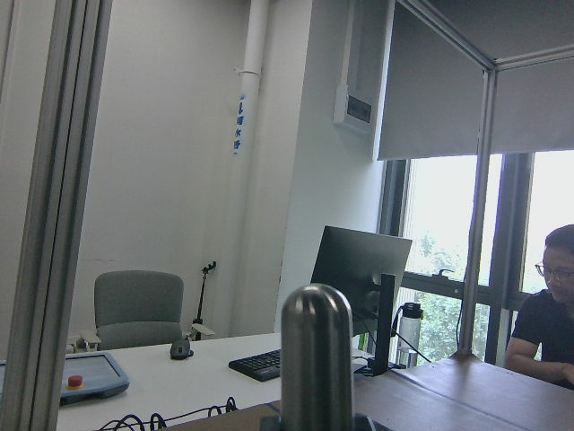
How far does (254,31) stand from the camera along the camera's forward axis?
8.676 ft

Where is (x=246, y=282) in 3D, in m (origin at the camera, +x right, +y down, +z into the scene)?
(-0.263, 0.411, 2.661)

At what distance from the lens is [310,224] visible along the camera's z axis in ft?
8.505

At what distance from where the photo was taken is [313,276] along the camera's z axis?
106.4cm

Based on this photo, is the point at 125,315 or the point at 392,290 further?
the point at 125,315

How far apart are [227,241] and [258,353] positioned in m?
1.324

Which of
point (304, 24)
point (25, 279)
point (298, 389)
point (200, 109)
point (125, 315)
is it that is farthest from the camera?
point (200, 109)

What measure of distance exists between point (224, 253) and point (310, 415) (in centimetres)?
260.7

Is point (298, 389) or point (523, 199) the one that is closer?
point (298, 389)

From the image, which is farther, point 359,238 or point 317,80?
point 317,80

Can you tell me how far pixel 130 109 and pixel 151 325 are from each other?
129.9 centimetres

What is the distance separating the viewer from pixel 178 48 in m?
2.700

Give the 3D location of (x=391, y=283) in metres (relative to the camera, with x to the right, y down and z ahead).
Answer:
(0.300, 0.188, 1.202)

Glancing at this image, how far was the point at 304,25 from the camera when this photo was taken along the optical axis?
2470 millimetres

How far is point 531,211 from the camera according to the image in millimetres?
2469

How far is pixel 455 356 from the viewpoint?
1.285 m

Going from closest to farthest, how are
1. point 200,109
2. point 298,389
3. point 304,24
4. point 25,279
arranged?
point 298,389 < point 25,279 < point 304,24 < point 200,109

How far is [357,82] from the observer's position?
2772 millimetres

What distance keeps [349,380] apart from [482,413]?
90.3cm

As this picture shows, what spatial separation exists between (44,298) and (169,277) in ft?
5.563

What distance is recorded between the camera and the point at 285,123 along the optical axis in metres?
2.519

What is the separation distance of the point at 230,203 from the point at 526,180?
1.812 m

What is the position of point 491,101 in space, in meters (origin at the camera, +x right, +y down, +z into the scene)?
(0.617, -0.352, 1.264)
